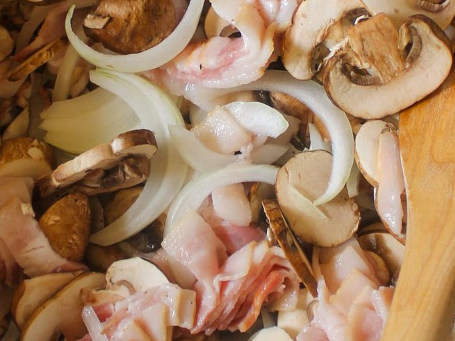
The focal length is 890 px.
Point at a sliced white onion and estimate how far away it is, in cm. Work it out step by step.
Pixel: (160, 162)
Endpoints: (143, 228), (145, 79)
Size in the image = √((145 − 143)² + (228 − 79)²) = 149 px
True size ≈ 5.7 cm
Distance from the camera = focal length × true size ÷ size in the image = 890 × 5.7 ÷ 149 = 34.0 cm
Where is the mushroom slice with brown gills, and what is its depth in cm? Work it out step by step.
Pixel: (387, 66)
Endpoints: (328, 92), (447, 39)
Size in the image = √((447 − 328)² + (92 − 39)²) = 130 px
True size ≈ 4.6 cm
Distance from the camera = focal length × true size ÷ size in the image = 890 × 4.6 ÷ 130 = 31.5 cm
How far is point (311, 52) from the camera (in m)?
0.328
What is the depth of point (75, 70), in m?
0.343
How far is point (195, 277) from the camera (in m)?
0.325
